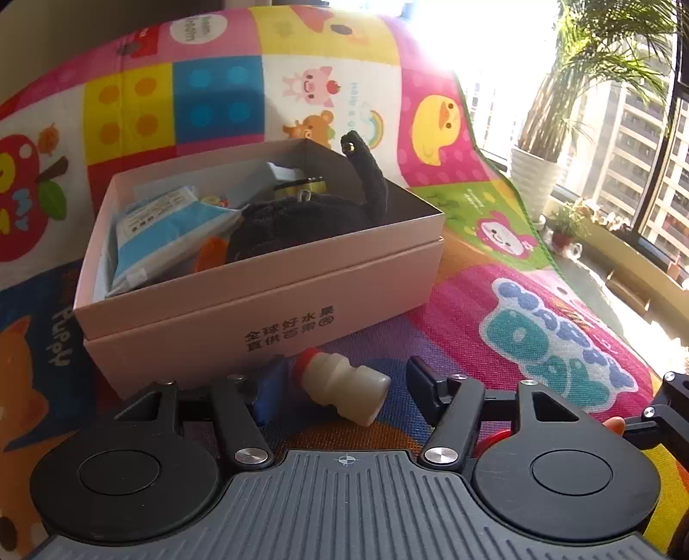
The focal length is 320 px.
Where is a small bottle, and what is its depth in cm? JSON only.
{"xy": [357, 391], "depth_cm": 13.5}
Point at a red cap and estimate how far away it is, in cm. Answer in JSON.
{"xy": [307, 354], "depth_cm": 15.3}
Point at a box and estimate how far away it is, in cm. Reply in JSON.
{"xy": [192, 329], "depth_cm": 12.8}
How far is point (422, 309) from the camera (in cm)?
21.2
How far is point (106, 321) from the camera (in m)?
0.104
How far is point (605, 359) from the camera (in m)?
0.178
